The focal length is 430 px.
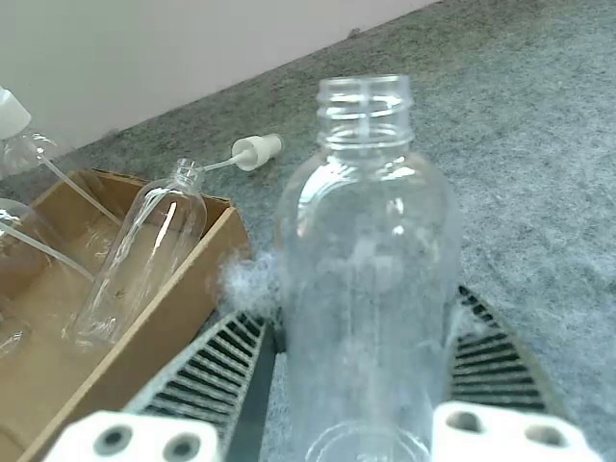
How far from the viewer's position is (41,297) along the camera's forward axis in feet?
0.940

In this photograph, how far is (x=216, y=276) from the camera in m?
0.241

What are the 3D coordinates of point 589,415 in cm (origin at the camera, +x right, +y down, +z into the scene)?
(11.2, 7.3, 17.2)

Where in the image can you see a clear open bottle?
(366, 290)

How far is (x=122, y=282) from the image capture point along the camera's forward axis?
0.279 m

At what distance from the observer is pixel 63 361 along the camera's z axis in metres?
0.246

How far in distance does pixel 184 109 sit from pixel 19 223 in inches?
9.86

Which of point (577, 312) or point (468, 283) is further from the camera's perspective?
point (468, 283)

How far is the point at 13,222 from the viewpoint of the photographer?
205 millimetres

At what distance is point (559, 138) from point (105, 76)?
37.2 centimetres

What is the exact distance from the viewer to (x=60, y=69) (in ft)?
1.238

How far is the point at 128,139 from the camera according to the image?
0.413 m

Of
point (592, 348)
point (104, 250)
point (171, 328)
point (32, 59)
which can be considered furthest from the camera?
point (32, 59)

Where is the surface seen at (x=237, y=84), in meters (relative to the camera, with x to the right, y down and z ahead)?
(-0.072, -0.148, 0.441)

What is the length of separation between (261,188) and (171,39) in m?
0.186

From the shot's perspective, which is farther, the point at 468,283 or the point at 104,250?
the point at 104,250

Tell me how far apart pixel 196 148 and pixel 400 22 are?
250 millimetres

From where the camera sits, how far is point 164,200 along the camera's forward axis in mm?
237
